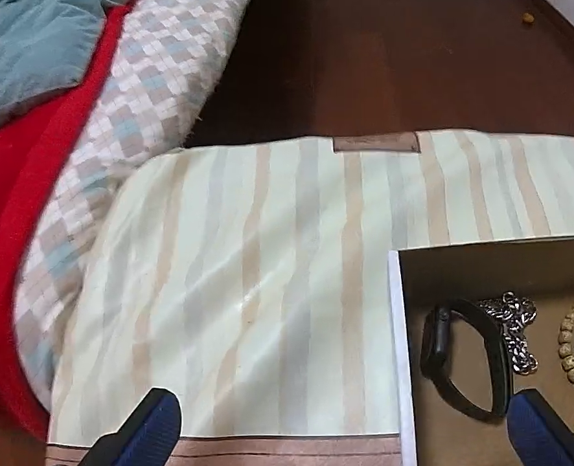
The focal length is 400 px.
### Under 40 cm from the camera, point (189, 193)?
yes

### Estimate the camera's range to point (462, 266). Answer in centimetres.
20

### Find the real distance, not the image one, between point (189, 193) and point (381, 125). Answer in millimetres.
781

